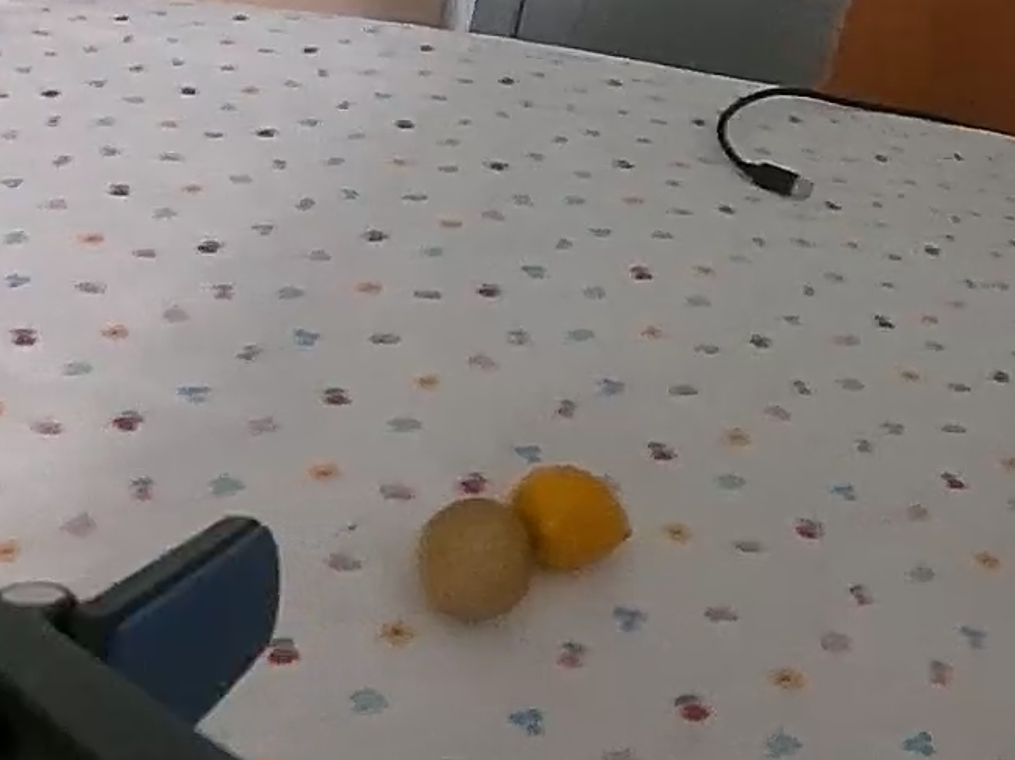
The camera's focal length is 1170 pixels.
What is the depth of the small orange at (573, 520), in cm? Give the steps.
Physical size ≈ 2.5 cm
Edges: (550, 468), (593, 564)
Size in pixels = √((593 − 550)² + (564 − 468)²) = 105 px
Distance = focal length × physical size / size in pixels = 1170 × 2.5 / 105 = 27.9 cm
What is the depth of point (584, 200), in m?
0.430
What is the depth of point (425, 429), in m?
0.293
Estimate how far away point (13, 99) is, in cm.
38.2
